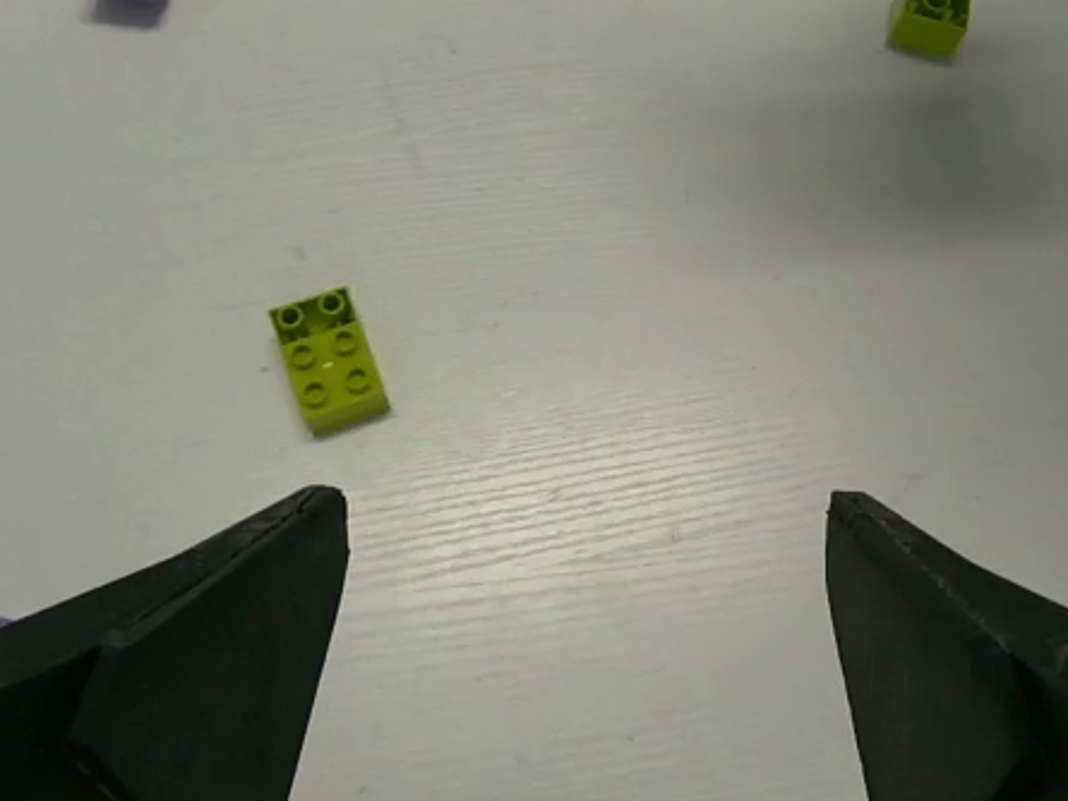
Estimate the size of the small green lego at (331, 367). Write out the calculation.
Physical size ~ 5.2 cm
Edge pixels: (308, 297), (349, 422)
Size in pixels = sqrt((349 - 308)**2 + (422 - 297)**2) = 132 px
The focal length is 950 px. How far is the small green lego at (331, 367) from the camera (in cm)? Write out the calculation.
Depth = focal length * physical size / size in pixels = 950 * 5.2 / 132 = 37.4 cm
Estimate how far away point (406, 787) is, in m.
0.326
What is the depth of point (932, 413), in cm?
39.2
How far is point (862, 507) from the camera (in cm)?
13.3
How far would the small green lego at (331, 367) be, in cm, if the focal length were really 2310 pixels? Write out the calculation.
Depth = focal length * physical size / size in pixels = 2310 * 5.2 / 132 = 91.0 cm
